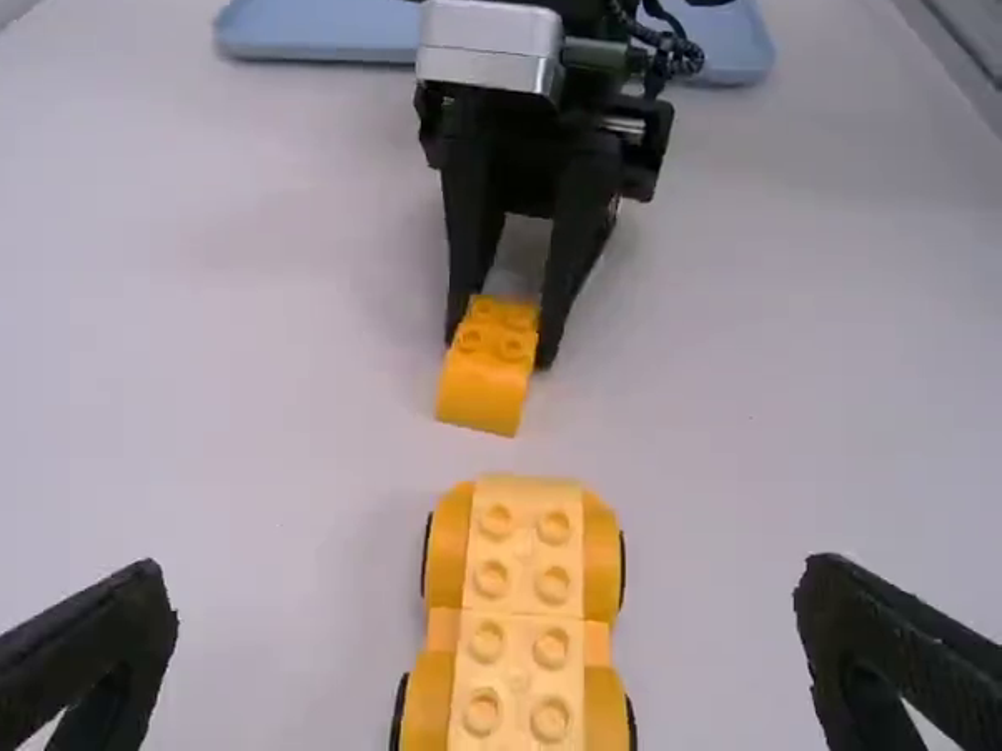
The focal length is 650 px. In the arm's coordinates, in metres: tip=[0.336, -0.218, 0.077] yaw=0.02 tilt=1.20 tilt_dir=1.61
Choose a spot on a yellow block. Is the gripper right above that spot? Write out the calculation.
Yellow block: pixel (490, 363)
Spot straight below the gripper: (502, 720)
Gap right in the picture: about -0.003 m
Gap up in the picture: about 0.122 m
Picture right, in the arm's axes = (cos(yaw), sin(yaw)) = (cos(0.02), sin(0.02)) = (1.000, 0.020)
Picture up, in the arm's axes = (-sin(yaw), cos(yaw)) = (-0.020, 1.000)
Move = gap right * picture right + gap up * picture up = -0.003 * (1.000, 0.020) + 0.122 * (-0.020, 1.000) = (-0.005, 0.122) m
New position = tip + move = (0.336, -0.218) + (-0.005, 0.122) = (0.331, -0.096) m
Length of the move = sqrt((-0.005)^2 + 0.122^2) = 0.122 m
Lined up (within 0.02 m)? 0.122 >= 0.02, so no
